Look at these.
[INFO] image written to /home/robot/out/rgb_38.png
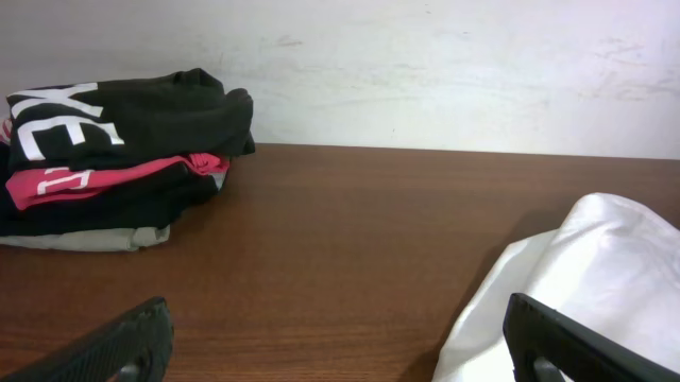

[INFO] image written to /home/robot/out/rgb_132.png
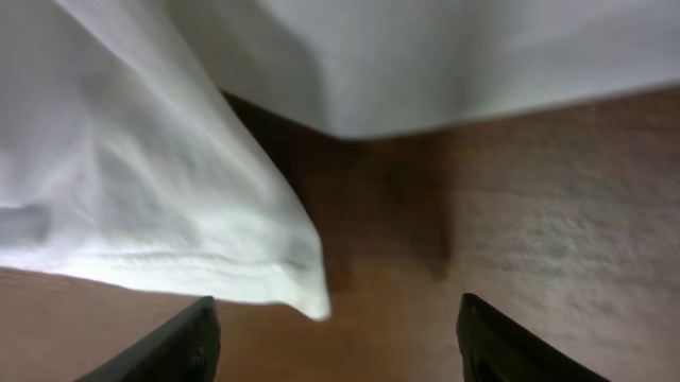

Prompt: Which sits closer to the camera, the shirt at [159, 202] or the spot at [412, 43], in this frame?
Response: spot at [412, 43]

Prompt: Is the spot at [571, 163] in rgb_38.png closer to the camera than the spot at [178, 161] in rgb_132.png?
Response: Nope

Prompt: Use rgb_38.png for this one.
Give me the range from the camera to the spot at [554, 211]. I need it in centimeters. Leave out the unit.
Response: 47.8

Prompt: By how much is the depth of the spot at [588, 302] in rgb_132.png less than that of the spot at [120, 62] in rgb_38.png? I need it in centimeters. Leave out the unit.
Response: 44.4

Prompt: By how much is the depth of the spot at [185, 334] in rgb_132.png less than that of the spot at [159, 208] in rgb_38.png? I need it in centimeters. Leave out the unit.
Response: 28.1

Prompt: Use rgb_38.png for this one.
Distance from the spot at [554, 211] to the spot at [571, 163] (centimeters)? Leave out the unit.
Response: 21.3

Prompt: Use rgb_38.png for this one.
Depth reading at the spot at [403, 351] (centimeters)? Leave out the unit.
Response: 27.6

